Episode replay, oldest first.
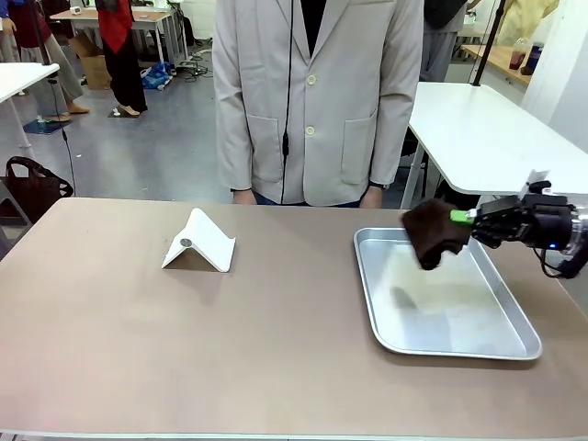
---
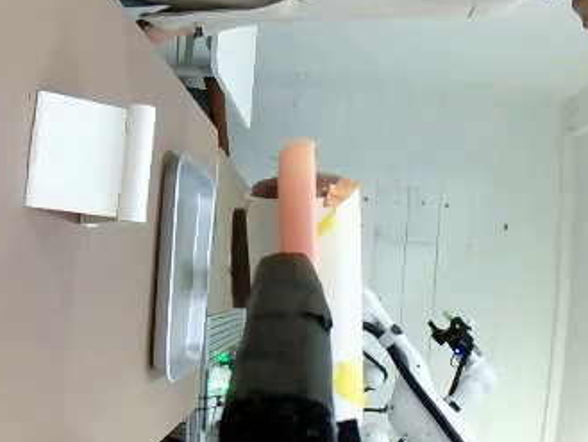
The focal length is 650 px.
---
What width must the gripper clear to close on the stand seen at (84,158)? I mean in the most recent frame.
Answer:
10.8cm
